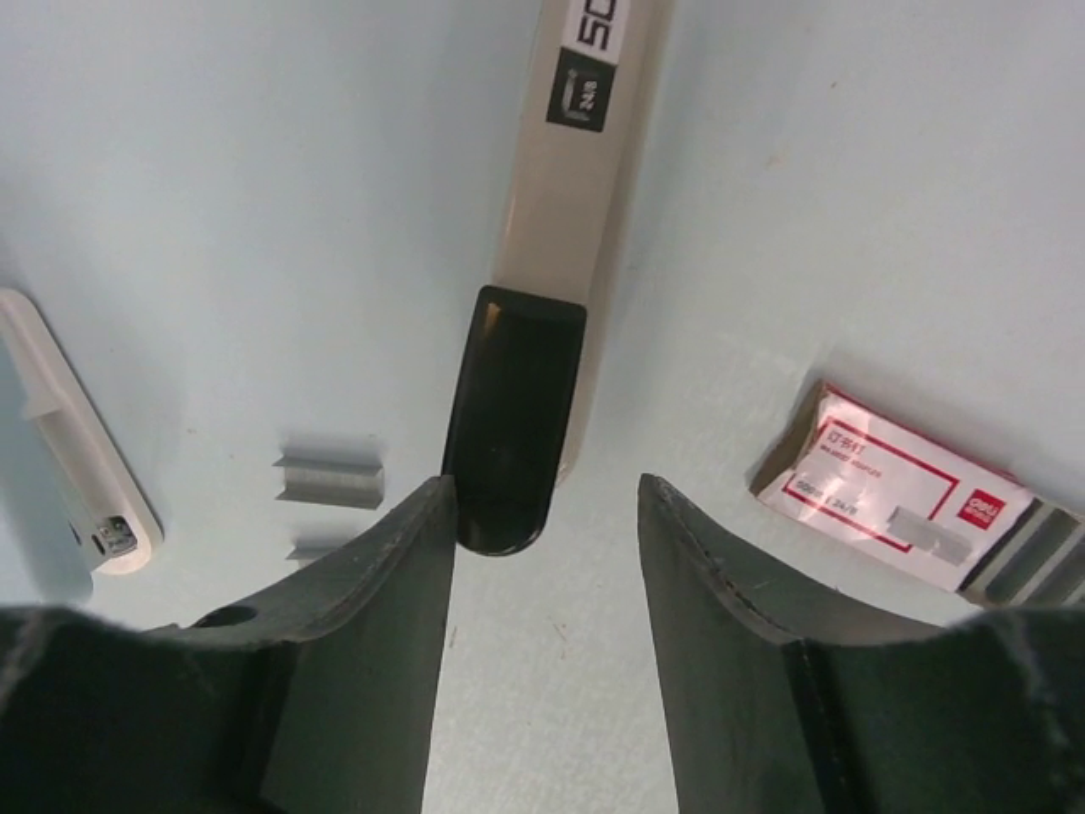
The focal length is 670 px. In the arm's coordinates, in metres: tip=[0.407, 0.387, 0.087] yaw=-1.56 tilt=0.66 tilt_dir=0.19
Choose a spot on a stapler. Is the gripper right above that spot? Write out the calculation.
Stapler: pixel (568, 219)
Spot straight below the gripper: (548, 479)
Offset right in the picture ≈ 0.004 m
Offset up in the picture ≈ 0.059 m
Picture right, in the arm's axes = (cos(yaw), sin(yaw)) = (cos(-1.56), sin(-1.56)) = (0.011, -1.000)
Picture up, in the arm's axes = (-sin(yaw), cos(yaw)) = (1.000, 0.011)
Move = offset right × picture right + offset up × picture up = 0.004 × (0.011, -1.000) + 0.059 × (1.000, 0.011) = (0.059, -0.003) m
Goal = tip + move = (0.407, 0.387) + (0.059, -0.003) = (0.466, 0.384) m
Distance to move = √(0.059² + (-0.003)²) = 0.059 m
Lined up (within 0.02 m)? 0.059 ≥ 0.02, so no
